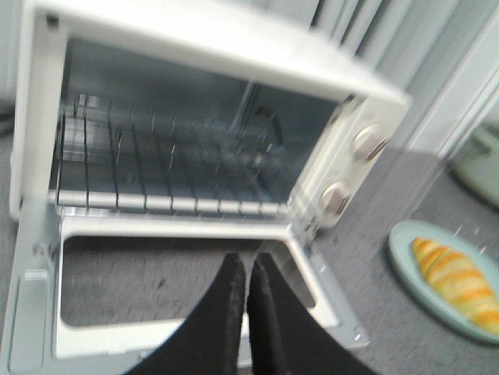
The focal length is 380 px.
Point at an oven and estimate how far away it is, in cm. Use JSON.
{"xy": [217, 130], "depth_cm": 56.4}
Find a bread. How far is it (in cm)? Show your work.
Location: (446, 269)
Edge pixels: (444, 298), (475, 267)
Apparent span = √((475 − 444)² + (298 − 267)²) = 44 px
Physical span ≈ 5.4 cm
Depth = focal length × physical span / apparent span = 380 × 5.4 / 44 = 46.6 cm
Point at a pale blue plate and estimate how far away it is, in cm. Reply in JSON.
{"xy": [406, 230], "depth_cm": 56.2}
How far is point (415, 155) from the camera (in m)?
0.910
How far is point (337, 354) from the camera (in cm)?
6.4
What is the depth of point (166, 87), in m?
0.524
